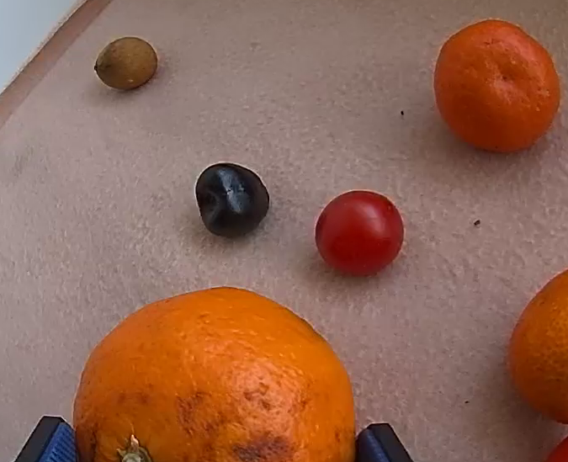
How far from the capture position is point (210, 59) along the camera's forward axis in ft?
0.76

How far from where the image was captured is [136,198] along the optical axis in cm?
20.3

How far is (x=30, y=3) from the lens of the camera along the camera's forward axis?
0.909 feet

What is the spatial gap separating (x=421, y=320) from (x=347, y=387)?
38 mm

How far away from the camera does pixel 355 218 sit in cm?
14.4

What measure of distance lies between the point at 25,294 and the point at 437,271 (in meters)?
0.17

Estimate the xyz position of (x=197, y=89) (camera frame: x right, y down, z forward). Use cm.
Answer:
(-3.7, -6.4, 22.4)

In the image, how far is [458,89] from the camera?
0.15 meters

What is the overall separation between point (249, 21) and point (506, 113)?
13.9cm

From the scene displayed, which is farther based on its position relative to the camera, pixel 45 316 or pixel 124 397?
pixel 45 316

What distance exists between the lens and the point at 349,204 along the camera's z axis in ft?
0.48

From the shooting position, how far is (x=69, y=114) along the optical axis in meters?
0.25

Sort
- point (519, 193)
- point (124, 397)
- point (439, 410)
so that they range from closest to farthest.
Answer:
point (124, 397), point (439, 410), point (519, 193)

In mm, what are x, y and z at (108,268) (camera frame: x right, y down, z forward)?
(-67, 14, 191)

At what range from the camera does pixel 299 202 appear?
17.6cm

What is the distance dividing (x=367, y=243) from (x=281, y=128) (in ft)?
0.23

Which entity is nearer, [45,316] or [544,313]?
[544,313]

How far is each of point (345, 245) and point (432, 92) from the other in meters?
0.07

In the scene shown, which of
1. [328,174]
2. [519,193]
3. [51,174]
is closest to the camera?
[519,193]

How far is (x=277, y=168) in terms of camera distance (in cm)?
18.5

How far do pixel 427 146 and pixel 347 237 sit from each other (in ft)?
0.16

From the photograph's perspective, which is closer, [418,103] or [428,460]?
[428,460]

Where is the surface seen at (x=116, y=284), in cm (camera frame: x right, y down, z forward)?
(-6.2, 2.0, 18.6)
